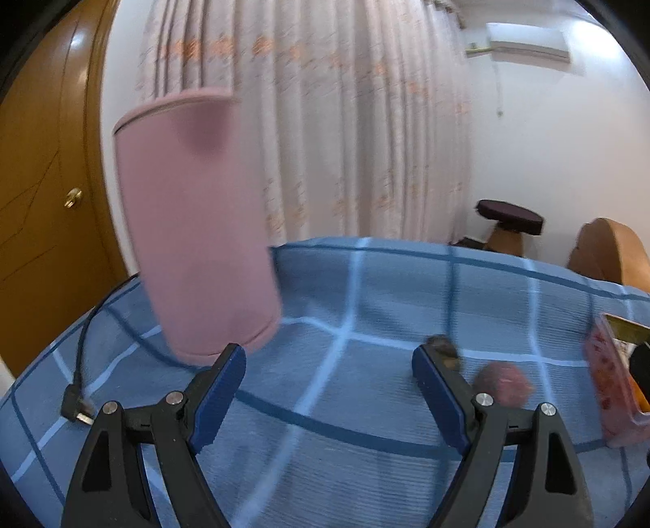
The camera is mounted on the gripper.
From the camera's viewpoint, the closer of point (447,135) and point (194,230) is point (194,230).
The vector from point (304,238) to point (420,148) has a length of 1.003 m.
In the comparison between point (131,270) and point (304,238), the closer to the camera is point (131,270).
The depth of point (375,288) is 0.257 m.
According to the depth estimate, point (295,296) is 0.289 m from the camera.
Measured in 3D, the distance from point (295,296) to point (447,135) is 1.979 m.
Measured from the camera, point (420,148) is 1.364 m away.
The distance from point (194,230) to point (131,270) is 0.832 m.
